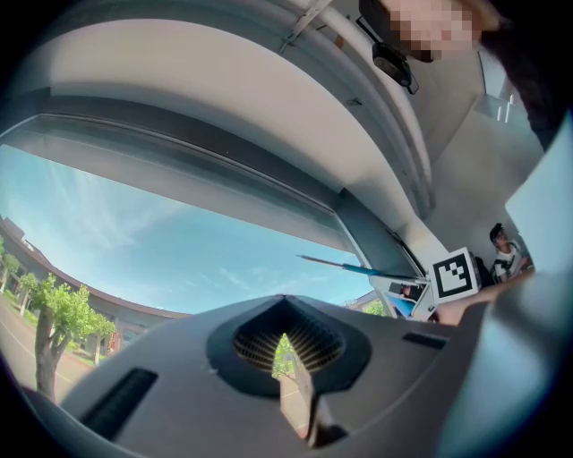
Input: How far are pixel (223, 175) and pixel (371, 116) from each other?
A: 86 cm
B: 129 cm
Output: A
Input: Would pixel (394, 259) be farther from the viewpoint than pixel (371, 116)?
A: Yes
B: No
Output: B
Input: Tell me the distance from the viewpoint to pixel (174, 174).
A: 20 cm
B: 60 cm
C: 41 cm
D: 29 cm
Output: C
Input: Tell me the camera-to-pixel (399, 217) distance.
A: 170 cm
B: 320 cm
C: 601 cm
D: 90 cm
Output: D
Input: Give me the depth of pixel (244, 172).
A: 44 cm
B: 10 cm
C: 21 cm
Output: A
